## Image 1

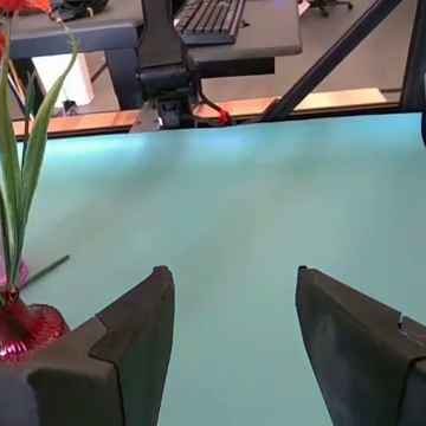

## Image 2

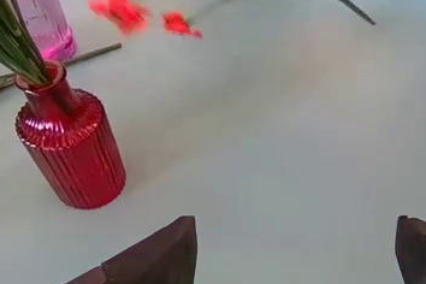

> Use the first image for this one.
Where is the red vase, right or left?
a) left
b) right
a
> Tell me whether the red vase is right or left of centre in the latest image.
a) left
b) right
a
